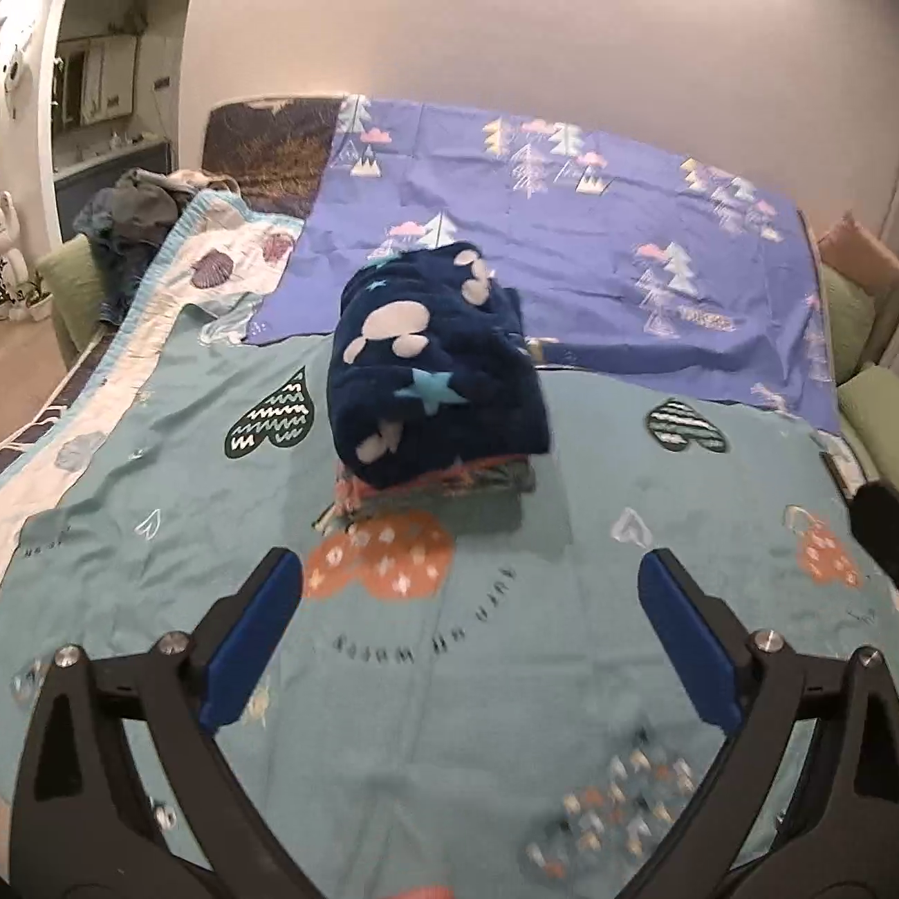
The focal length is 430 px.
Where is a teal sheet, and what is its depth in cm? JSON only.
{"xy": [400, 756], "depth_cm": 22.4}
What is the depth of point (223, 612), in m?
0.079
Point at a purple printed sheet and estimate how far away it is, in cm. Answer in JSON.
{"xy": [653, 266], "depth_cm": 86.6}
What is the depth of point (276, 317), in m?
0.712
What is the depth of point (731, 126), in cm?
86.1
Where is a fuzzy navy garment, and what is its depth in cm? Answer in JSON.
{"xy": [435, 385], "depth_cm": 33.9}
